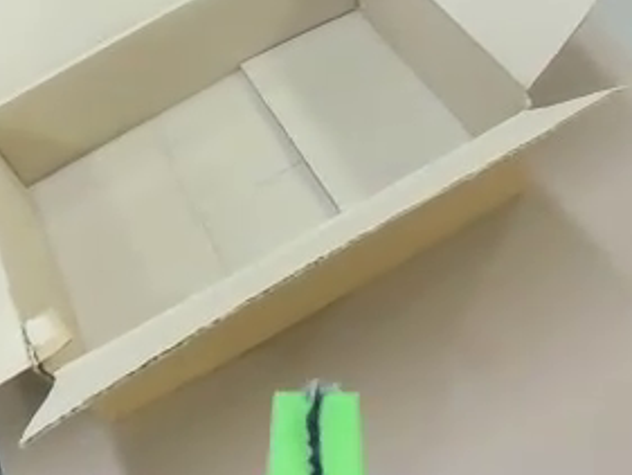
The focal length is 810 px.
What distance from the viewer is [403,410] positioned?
1.694 ft

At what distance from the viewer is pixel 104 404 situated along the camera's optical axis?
0.54 meters

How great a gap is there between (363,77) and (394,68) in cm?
2.8

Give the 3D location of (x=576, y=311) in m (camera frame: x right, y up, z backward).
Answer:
(0.178, -0.051, -0.529)

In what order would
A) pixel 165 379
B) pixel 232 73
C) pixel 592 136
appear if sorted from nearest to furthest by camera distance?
pixel 165 379 < pixel 592 136 < pixel 232 73

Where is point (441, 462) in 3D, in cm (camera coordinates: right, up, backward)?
(8.1, -14.2, -49.3)

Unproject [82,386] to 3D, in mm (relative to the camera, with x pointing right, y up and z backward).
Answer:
(-133, -85, -440)

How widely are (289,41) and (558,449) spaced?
425 millimetres

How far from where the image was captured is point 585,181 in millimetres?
580

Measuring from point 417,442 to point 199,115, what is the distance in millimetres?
344

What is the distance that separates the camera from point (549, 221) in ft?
1.86

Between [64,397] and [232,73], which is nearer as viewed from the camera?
[64,397]

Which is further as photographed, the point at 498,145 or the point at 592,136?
the point at 592,136

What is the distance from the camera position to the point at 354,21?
71.1 cm

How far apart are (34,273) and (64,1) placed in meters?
0.22

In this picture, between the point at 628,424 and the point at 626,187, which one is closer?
the point at 628,424

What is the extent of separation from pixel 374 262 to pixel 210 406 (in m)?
0.15

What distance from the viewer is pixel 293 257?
0.47 metres

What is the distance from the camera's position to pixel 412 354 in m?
0.54

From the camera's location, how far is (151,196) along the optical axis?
0.65 m

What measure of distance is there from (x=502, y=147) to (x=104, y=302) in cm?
32.3

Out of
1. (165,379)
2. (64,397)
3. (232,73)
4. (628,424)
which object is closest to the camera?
(64,397)

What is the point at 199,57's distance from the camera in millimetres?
672
